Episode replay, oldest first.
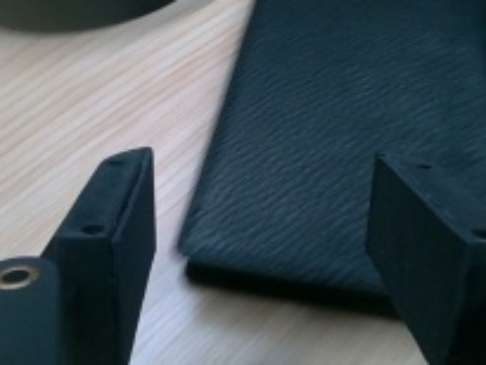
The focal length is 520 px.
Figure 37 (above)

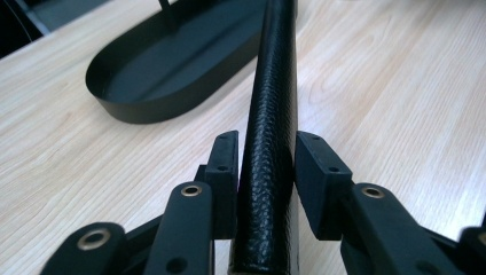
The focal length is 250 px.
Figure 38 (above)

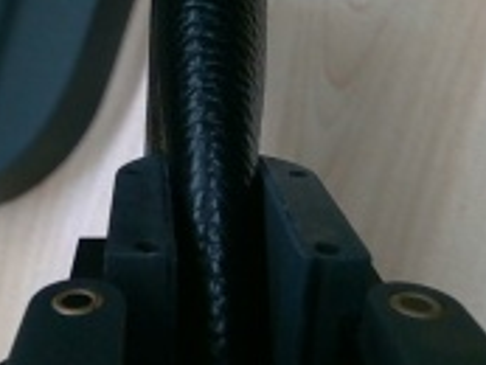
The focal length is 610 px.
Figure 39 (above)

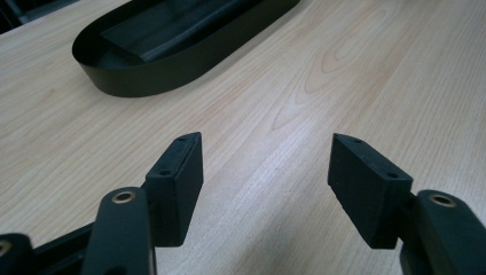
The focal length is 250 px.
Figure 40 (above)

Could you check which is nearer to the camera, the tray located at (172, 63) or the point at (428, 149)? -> the point at (428, 149)
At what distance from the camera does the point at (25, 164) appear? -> 18.9 cm
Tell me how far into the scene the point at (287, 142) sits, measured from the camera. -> 16.9 cm
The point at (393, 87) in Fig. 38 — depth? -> 23.0 cm
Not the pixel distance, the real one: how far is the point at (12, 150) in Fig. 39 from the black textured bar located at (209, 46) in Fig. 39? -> 18.8 cm
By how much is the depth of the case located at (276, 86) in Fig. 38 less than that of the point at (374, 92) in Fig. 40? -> 5.5 cm
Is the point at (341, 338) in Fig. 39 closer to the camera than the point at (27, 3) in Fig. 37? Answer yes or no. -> yes
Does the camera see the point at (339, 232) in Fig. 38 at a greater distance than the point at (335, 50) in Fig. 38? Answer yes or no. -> no
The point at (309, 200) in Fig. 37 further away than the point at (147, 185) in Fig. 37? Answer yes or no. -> yes
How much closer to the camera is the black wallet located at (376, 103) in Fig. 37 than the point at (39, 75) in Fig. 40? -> 10.4 cm
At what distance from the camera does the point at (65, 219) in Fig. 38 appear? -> 20.1 cm
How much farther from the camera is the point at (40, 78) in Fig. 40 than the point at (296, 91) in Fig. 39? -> 3.7 cm
